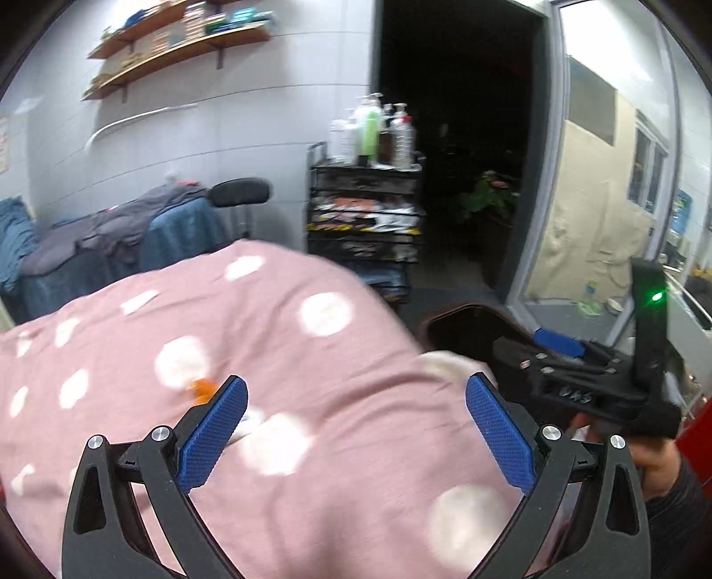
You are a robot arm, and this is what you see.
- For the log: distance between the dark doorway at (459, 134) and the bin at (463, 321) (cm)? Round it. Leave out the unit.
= 255
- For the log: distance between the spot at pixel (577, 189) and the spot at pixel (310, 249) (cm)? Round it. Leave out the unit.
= 161
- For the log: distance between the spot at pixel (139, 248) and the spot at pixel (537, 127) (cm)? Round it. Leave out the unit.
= 195
